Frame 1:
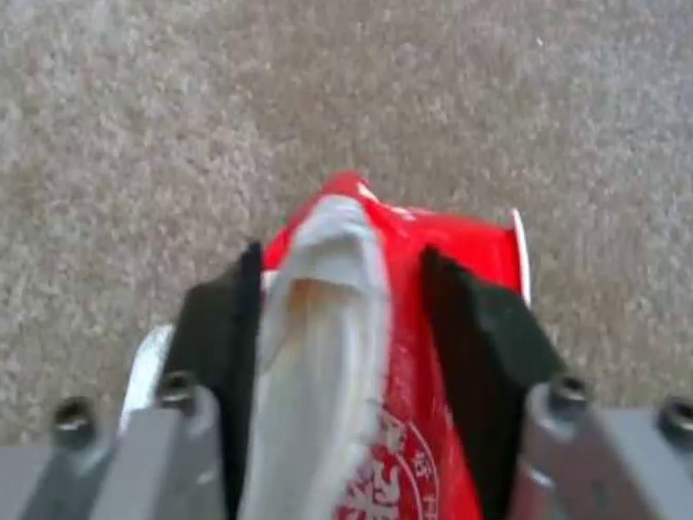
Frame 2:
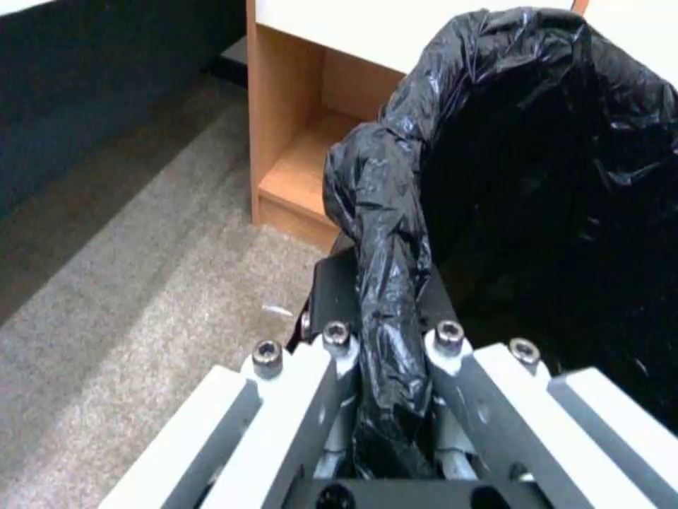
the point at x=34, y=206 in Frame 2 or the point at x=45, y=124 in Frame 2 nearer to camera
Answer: the point at x=45, y=124 in Frame 2
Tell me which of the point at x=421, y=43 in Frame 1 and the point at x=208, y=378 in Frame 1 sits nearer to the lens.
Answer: the point at x=208, y=378 in Frame 1
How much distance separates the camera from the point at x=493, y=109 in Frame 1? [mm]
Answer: 218 millimetres
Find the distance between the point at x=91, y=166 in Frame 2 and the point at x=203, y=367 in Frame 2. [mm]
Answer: 456 millimetres
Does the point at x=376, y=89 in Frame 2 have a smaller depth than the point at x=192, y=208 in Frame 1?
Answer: no
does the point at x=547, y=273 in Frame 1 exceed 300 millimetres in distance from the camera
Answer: no
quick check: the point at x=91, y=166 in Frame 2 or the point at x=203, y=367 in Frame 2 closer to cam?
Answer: the point at x=203, y=367 in Frame 2
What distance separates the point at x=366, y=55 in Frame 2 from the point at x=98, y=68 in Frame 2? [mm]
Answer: 318 millimetres
